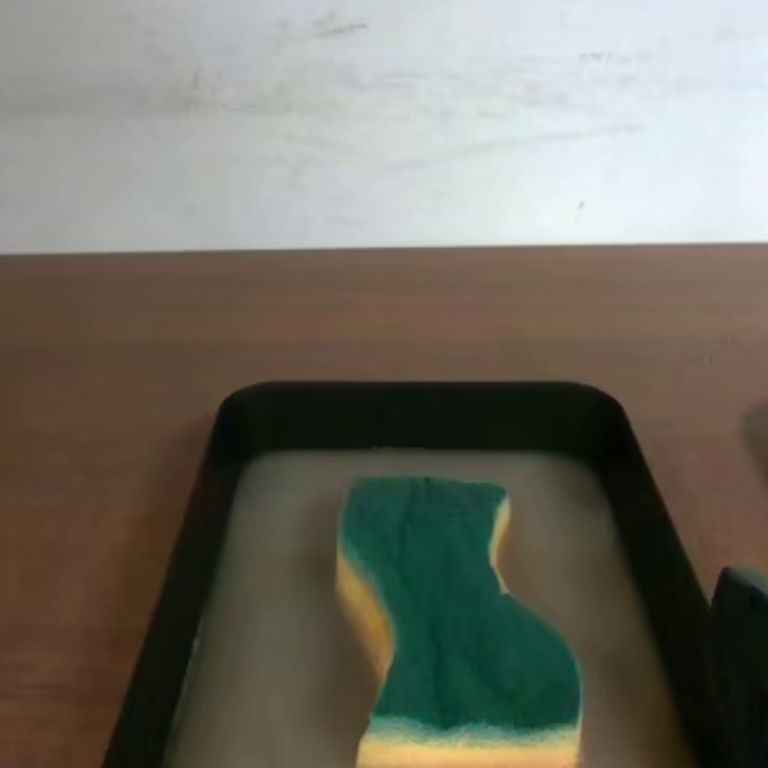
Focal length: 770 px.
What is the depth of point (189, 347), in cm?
50.2
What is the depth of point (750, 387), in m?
0.432
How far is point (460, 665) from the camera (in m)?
0.248
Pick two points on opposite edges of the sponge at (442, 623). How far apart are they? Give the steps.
Real span ≈ 6.9 cm
Opposite edges: (352, 623), (545, 623)
Span in the image = 545 - 352 = 193 px
